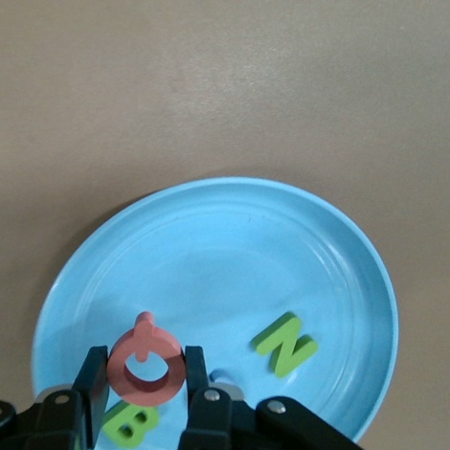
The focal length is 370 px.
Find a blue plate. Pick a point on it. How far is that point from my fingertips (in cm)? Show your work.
Where the fingertips would meet: pixel (145, 366), depth ≈ 16.4 cm
Blue plate: pixel (221, 256), depth ≈ 20.7 cm
Forward = object depth − fingertip depth = 20.7 − 16.4 = 4.3 cm
Right of the fingertips ≈ 4.0 cm
Down from the fingertips ≈ -4.6 cm
Total distance = √(forward² + right² + down²) = √(4.3² + 4.0² + (-4.6)²) = 7.5 cm
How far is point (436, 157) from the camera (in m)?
0.214
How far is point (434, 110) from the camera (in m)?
0.208
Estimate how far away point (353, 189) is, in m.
0.213
